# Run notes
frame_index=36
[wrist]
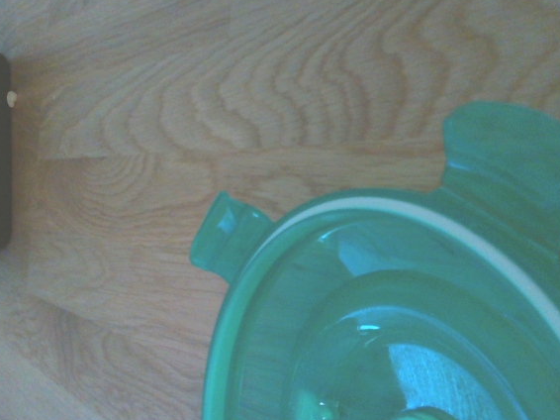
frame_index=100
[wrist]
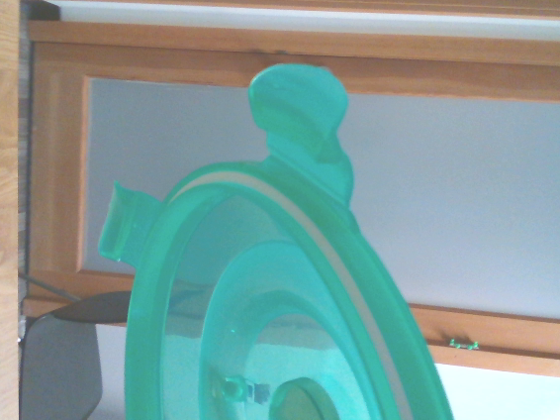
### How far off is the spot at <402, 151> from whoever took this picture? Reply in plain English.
1918 mm, roughly.

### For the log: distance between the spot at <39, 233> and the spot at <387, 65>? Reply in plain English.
Around 1311 mm, point to point.

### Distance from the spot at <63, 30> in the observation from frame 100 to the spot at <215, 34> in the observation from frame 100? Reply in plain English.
About 525 mm apart.

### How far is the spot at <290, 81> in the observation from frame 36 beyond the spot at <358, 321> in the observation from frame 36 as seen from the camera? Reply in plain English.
45 mm more distance.

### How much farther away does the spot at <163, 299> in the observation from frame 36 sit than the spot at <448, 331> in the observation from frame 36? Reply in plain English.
It's 140 mm farther away.

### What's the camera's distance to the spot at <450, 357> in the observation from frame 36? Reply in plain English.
The spot at <450, 357> in the observation from frame 36 sits about 168 mm away.

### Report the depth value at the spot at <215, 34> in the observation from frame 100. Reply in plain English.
Roughly 1931 mm from the viewpoint.

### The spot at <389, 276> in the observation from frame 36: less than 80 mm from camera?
No

